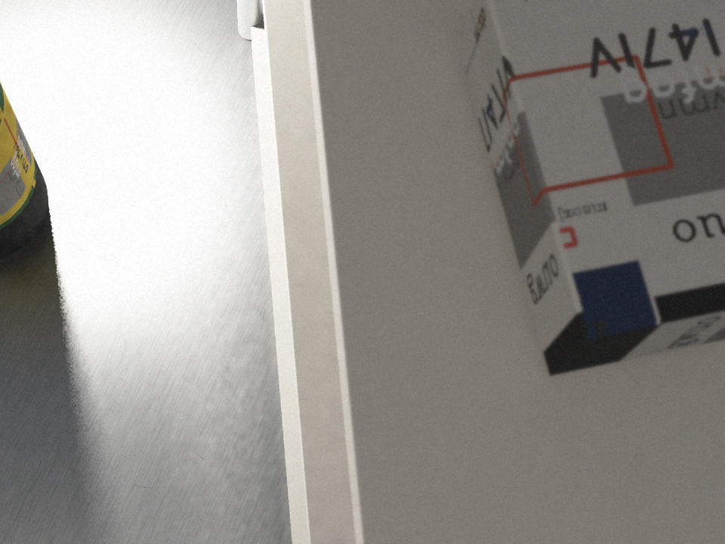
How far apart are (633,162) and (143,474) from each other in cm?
51.6

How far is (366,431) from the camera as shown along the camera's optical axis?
0.23m

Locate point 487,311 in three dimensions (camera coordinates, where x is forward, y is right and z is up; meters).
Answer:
(0.234, 0.024, -0.008)

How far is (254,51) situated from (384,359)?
1.796 feet

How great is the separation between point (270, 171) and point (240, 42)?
10.1 cm

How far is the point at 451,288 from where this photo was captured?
9.27 inches

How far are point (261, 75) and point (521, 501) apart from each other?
0.56m

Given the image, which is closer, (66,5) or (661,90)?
(661,90)

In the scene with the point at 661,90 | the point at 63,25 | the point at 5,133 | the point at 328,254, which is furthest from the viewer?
the point at 63,25

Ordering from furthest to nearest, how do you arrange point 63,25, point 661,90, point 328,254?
point 63,25 → point 328,254 → point 661,90

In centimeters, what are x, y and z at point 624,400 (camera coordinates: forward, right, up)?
(23.1, 5.0, -2.4)

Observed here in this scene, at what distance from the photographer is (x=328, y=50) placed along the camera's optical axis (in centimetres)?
25.0

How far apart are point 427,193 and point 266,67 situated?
1.717 feet

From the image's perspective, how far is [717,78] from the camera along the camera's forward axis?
8.73 inches

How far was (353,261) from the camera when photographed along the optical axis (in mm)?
236

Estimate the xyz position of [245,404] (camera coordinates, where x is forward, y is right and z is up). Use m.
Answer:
(0.700, -0.068, -0.077)

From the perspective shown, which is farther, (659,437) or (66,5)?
(66,5)

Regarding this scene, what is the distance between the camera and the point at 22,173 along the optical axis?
0.66 metres

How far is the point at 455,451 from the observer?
0.23 m

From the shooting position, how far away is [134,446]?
688 millimetres

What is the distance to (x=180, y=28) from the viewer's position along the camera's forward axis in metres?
0.77

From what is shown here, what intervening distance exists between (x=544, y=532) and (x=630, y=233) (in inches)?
2.25
